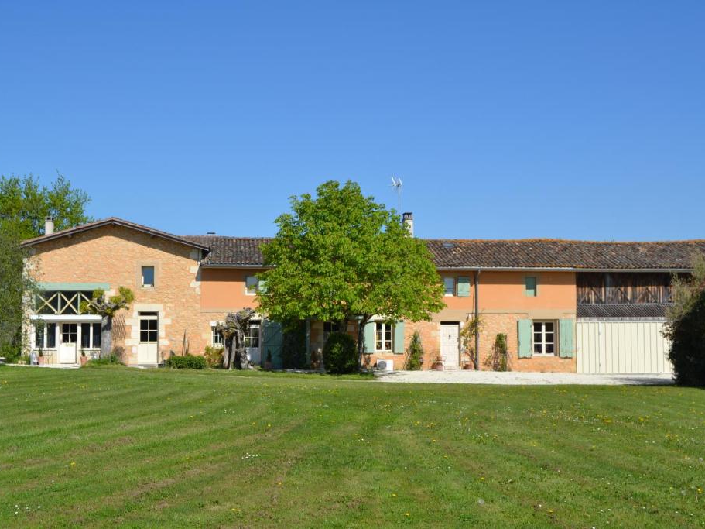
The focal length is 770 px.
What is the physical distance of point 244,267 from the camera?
106ft

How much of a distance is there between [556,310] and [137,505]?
28.5m

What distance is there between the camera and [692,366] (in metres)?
25.0

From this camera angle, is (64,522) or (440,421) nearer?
(64,522)

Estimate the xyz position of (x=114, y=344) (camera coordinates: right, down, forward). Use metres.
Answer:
(-9.84, 3.29, 31.65)

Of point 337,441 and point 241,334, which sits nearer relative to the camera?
point 337,441

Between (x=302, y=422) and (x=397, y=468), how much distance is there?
3992mm

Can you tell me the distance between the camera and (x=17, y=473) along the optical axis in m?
9.29

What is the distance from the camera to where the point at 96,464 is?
32.3 feet

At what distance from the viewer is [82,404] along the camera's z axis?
593 inches

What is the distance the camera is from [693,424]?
14208 millimetres

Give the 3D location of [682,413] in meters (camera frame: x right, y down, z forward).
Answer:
(6.76, 3.04, 15.94)

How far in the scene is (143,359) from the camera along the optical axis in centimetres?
3182

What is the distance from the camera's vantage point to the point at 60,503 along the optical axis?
798cm

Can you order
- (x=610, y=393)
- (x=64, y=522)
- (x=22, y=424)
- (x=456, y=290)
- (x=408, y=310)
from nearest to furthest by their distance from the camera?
(x=64, y=522) < (x=22, y=424) < (x=610, y=393) < (x=408, y=310) < (x=456, y=290)

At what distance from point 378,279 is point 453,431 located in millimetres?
15451

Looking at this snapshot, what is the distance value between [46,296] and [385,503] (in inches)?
1059

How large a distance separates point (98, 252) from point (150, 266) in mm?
2190

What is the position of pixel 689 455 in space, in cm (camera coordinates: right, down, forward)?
(477, 270, 1105)

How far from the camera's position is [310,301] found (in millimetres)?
27740

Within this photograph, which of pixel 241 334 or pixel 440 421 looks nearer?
pixel 440 421

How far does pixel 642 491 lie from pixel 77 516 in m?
6.10

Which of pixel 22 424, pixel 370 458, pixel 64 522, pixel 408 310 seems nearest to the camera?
pixel 64 522
